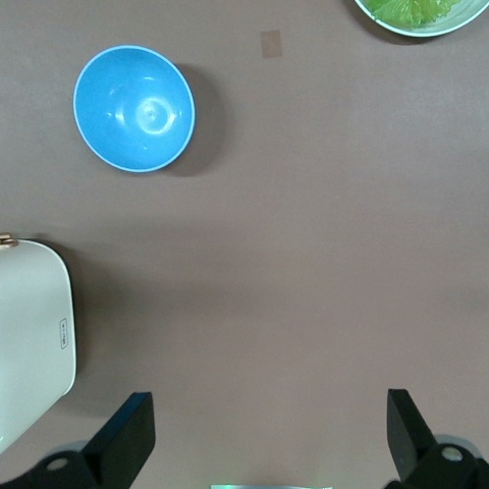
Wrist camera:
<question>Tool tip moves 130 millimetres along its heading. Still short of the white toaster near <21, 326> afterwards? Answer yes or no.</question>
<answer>Yes.</answer>
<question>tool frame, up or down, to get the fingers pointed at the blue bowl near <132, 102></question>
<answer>Up.</answer>
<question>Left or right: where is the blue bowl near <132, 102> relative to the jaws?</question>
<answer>Left.</answer>
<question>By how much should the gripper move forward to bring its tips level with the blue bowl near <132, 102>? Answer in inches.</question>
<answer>12.7 inches.</answer>
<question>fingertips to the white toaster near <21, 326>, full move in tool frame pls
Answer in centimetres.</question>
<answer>Left 29.8 centimetres / down 4.8 centimetres / forward 26.9 centimetres.</answer>
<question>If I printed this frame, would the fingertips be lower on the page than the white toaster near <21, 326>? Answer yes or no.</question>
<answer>Yes.</answer>
